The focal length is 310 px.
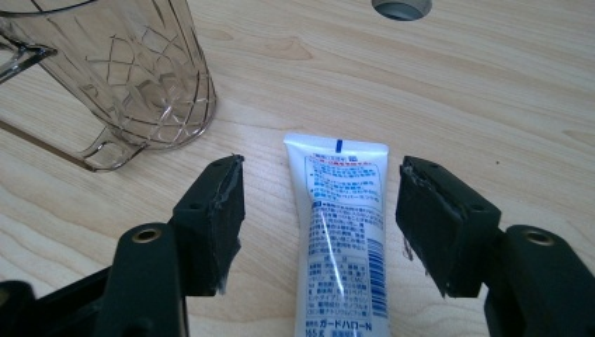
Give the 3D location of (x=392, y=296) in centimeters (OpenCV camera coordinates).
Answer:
(4.8, 6.3, 15.1)

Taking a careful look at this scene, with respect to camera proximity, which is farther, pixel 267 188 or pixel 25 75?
pixel 25 75

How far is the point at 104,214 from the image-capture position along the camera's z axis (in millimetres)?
176

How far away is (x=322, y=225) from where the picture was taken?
0.135 metres

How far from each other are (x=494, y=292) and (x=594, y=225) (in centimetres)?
15.0

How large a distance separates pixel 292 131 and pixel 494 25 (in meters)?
0.185

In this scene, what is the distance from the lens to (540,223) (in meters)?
0.165

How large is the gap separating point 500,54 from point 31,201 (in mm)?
330

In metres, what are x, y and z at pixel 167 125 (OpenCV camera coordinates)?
(-0.075, -0.025, 0.176)

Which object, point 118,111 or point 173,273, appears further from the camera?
point 118,111

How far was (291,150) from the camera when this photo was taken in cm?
17.0

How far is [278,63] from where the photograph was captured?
0.226 m

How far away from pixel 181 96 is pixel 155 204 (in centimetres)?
6.5

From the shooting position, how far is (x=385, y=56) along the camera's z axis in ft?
0.741

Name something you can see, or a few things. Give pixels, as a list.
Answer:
- clear cut-pattern glass cup (134,77)
- grey round cable port (402,6)

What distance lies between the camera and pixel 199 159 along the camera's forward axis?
7.52 inches

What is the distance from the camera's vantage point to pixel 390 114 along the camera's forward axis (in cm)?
20.2
